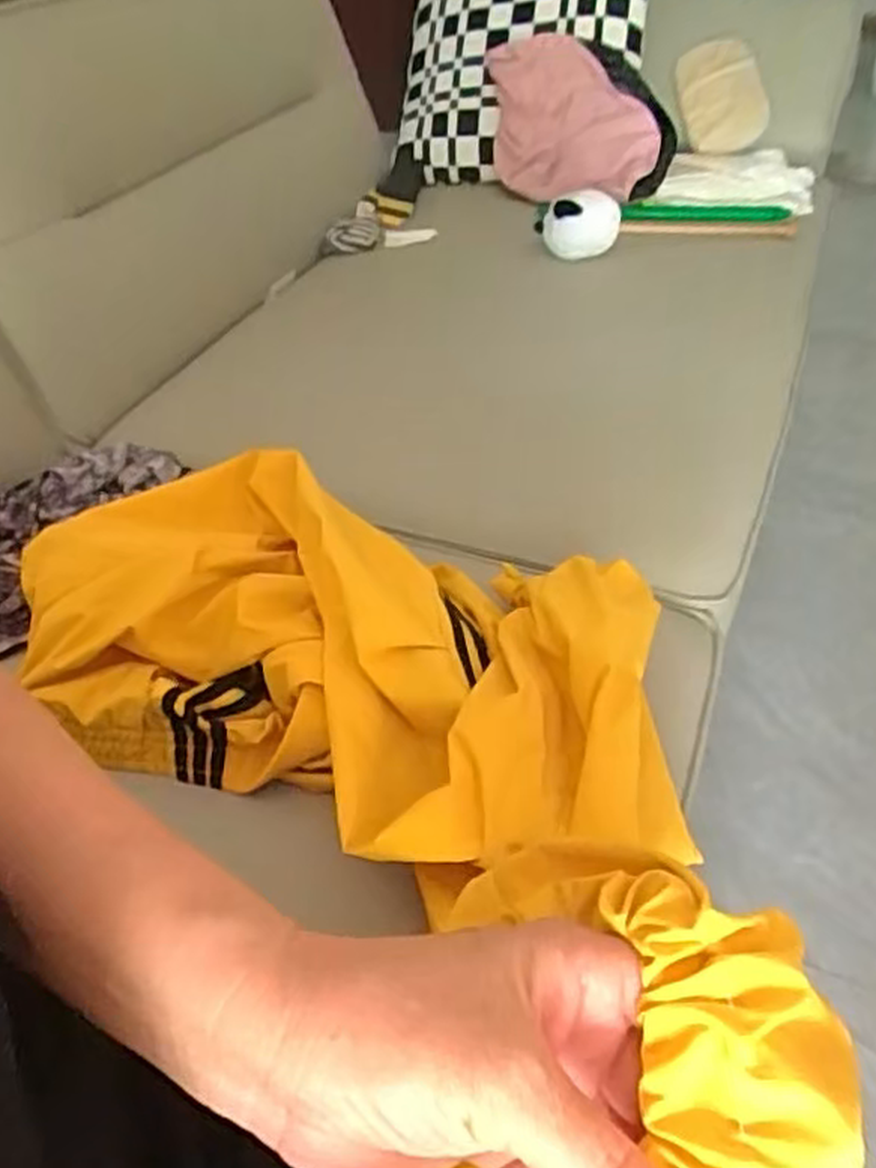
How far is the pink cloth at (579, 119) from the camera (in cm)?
137.3
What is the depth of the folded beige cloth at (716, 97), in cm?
140.5
